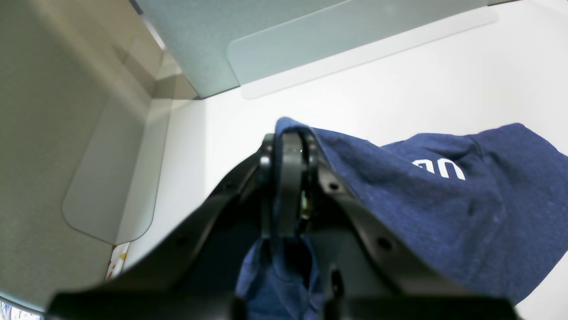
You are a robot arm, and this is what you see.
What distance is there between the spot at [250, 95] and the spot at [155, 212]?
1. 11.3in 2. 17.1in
1
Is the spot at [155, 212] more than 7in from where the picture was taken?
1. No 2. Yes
2
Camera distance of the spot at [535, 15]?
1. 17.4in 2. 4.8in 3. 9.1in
1
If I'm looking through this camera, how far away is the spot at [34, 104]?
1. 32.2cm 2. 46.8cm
1
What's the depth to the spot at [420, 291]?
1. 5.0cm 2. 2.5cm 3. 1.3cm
1
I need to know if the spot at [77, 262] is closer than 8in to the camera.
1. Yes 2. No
2
